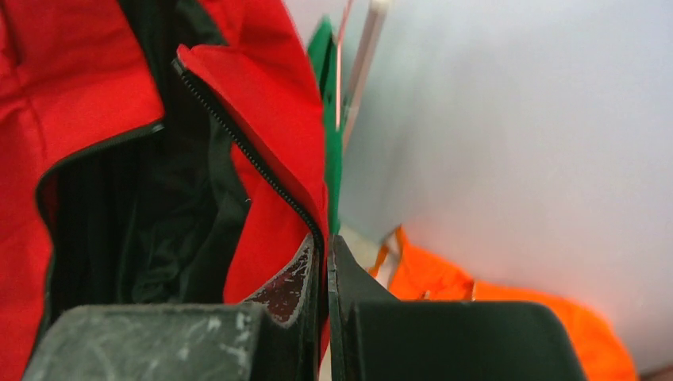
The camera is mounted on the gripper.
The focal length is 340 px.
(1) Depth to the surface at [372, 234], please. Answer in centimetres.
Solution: Its depth is about 81.5 cm.
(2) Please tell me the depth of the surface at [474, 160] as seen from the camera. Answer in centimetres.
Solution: Depth: 57.1 cm.
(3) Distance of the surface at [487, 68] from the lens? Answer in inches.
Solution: Approximately 19.4 in.
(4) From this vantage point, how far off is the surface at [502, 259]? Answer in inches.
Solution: About 25.0 in from the camera.
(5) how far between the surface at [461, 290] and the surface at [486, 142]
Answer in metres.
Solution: 0.290 m
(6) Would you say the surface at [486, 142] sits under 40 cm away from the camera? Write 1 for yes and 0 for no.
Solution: 0
